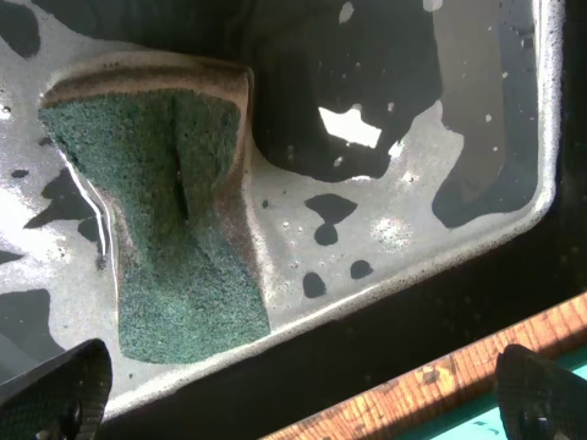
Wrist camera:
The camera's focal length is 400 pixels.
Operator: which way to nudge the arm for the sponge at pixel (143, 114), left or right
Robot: The answer is left.
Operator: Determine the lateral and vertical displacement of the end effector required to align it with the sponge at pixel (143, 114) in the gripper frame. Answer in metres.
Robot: You'd move 0.036 metres left and 0.054 metres up.
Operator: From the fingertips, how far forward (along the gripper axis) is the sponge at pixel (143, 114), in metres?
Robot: Looks like 0.022 metres.
